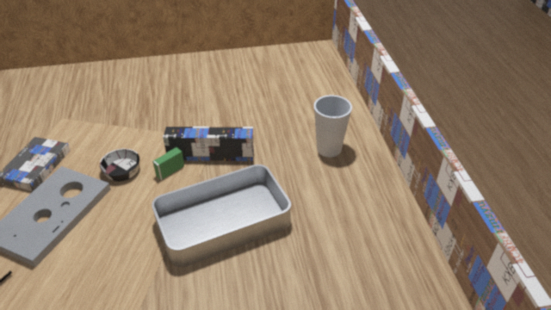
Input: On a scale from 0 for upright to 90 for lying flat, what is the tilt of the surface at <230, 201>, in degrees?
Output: roughly 90°
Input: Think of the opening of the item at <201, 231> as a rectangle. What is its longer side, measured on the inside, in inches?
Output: roughly 9 inches
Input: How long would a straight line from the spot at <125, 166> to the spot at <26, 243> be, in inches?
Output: roughly 10 inches
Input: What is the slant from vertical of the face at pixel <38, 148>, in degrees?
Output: roughly 90°
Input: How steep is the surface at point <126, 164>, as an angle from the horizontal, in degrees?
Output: roughly 0°
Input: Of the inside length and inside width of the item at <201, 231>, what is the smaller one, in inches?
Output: roughly 5 inches
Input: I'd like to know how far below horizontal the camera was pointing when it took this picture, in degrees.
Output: roughly 42°
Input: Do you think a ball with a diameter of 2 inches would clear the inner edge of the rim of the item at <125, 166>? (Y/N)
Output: Y
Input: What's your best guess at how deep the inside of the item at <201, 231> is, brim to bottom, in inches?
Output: roughly 2 inches
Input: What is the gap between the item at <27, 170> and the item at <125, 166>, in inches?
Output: roughly 4 inches
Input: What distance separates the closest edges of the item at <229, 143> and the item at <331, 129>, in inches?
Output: roughly 5 inches
